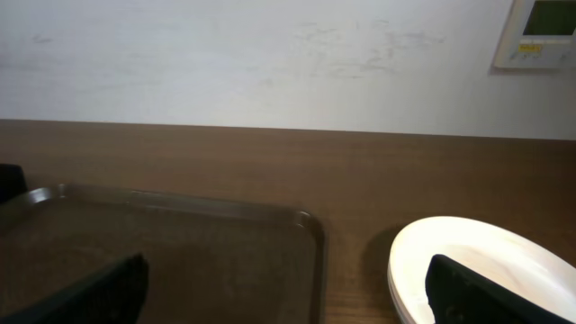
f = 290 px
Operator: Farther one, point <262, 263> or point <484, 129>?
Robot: Point <484, 129>
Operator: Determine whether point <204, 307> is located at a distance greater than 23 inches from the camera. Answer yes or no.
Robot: No
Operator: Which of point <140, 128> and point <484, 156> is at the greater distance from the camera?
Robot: Point <140, 128>
